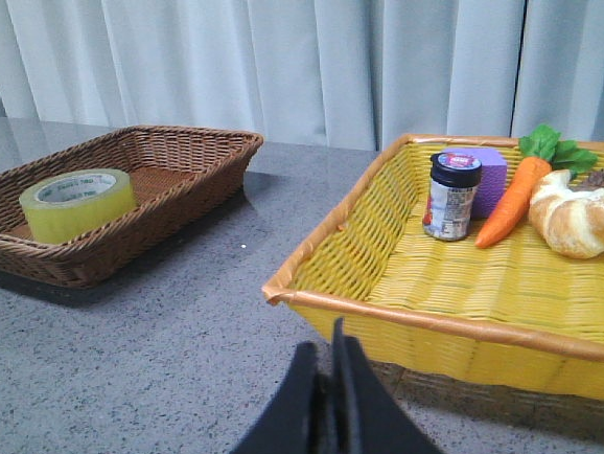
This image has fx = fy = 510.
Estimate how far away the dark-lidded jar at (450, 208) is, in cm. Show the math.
Actual span ~ 8.6 cm
Endpoints: (446, 240), (457, 153)
Span in pixels = sqrt((457 - 446)**2 + (240 - 153)**2) = 88 px
Depth = focal length * actual span / span in pixels = 510 * 8.6 / 88 = 49.8 cm
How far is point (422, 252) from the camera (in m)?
0.50
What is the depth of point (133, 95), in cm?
98.2
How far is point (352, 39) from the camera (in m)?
0.74
